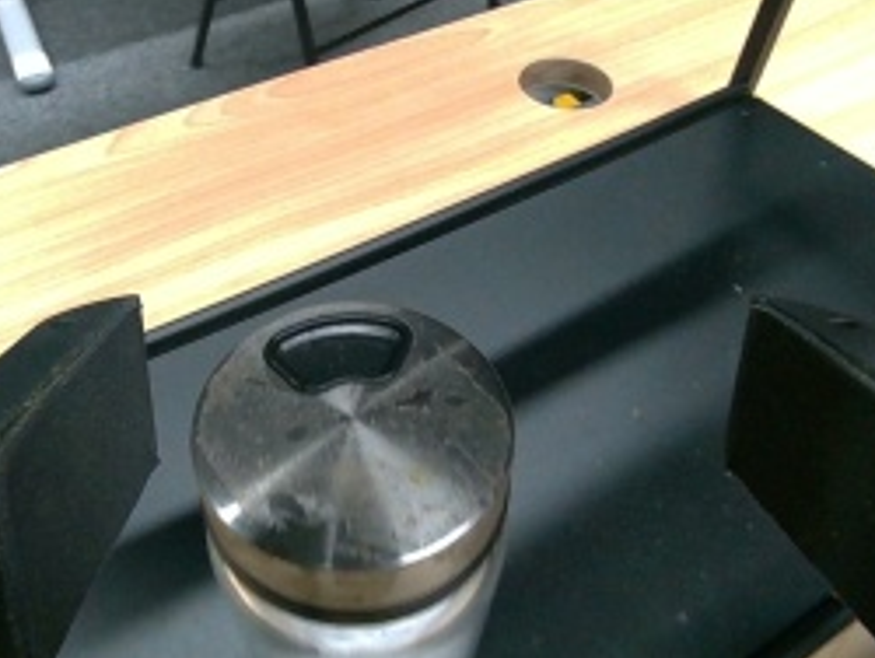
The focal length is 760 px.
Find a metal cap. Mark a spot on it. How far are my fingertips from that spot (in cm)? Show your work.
Where the fingertips would meet: at (450, 379), depth: about 11.2 cm
Metal cap: at (351, 439), depth: about 12.3 cm
Ahead = object depth - fingertip depth = 12.3 - 11.2 = 1.1 cm
Right of the fingertips: about -1.5 cm
Down from the fingertips: about 1.0 cm
Distance = sqrt(ahead^2 + right^2 + down^2) = sqrt(1.1^2 + (-1.5)^2 + 1.0^2) = 2.1 cm
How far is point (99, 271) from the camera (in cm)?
31.8
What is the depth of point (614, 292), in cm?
29.1
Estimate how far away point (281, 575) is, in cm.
11.6
